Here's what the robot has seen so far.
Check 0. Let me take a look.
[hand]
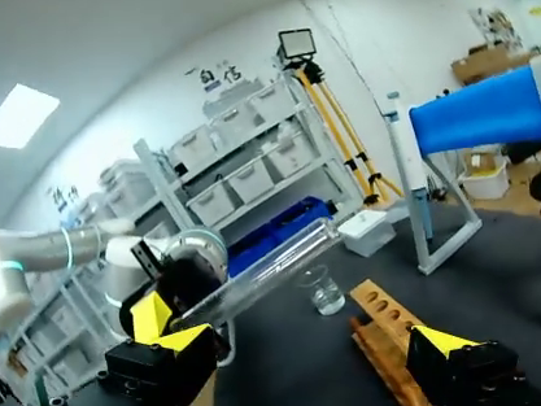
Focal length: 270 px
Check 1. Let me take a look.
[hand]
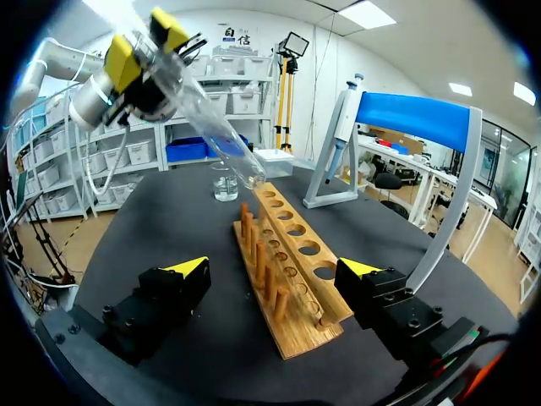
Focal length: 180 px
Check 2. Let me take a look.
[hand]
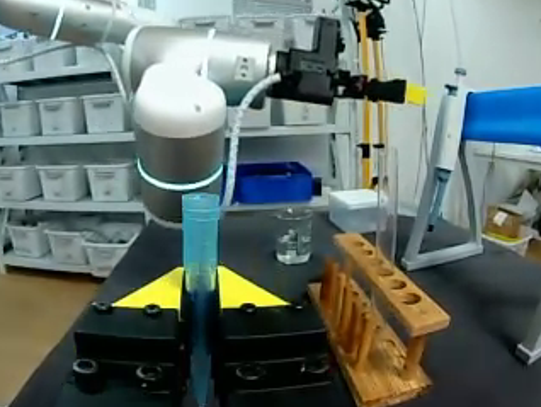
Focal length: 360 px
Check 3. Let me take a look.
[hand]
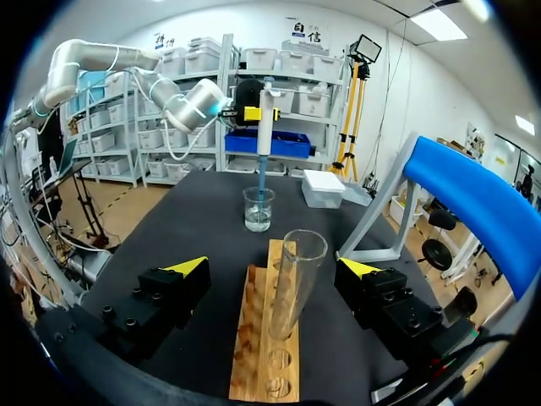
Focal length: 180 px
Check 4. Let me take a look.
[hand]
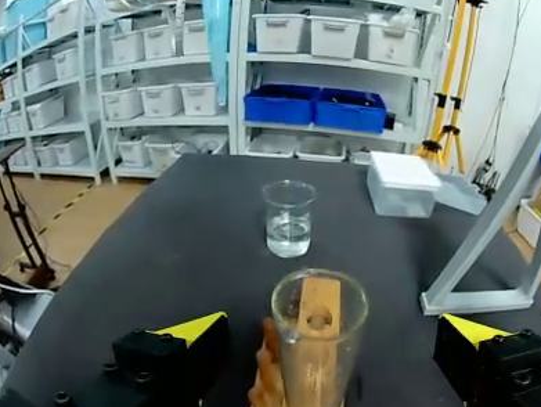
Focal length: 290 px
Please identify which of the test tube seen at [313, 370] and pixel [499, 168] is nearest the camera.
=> The test tube seen at [313, 370].
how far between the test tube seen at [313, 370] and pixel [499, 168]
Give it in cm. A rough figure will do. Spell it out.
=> Two hundred eighty-four centimetres.
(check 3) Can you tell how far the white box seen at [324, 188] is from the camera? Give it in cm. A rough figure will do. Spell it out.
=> Forty-seven centimetres.
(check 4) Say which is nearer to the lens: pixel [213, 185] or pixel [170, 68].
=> Pixel [213, 185].
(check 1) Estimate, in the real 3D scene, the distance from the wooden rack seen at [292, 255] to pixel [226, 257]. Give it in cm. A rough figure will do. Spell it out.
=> Fourteen centimetres.
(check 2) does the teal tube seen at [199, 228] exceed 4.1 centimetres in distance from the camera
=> Yes.
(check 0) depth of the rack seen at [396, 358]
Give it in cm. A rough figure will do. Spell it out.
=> Twenty-four centimetres.
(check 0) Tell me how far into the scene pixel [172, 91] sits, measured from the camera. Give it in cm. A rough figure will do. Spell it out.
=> Two hundred thirty-six centimetres.
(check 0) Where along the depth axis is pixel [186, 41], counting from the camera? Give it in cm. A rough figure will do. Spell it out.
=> Two hundred twenty-eight centimetres.
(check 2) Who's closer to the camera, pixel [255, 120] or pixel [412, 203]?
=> Pixel [255, 120].
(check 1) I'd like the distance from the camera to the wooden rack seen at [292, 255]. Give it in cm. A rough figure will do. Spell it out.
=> Sixteen centimetres.
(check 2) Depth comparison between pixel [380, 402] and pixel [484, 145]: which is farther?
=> Pixel [484, 145].
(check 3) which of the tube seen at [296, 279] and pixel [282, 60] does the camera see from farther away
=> Pixel [282, 60].
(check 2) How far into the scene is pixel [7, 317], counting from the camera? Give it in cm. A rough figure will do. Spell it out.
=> One hundred fifty-one centimetres.
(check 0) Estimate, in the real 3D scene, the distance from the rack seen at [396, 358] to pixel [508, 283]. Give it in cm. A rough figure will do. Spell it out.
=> Twenty-one centimetres.
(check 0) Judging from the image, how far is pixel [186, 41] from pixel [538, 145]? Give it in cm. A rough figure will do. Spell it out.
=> Two hundred ninety-five centimetres.
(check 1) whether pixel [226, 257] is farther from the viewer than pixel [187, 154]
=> No.
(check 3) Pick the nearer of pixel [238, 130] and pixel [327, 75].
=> Pixel [327, 75].
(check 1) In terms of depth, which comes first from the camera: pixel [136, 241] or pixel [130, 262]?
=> Pixel [130, 262].
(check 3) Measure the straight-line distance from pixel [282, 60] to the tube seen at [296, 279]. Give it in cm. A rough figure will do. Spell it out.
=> One hundred eighty-five centimetres.
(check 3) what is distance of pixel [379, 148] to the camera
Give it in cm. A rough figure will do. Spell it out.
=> Two hundred eighteen centimetres.
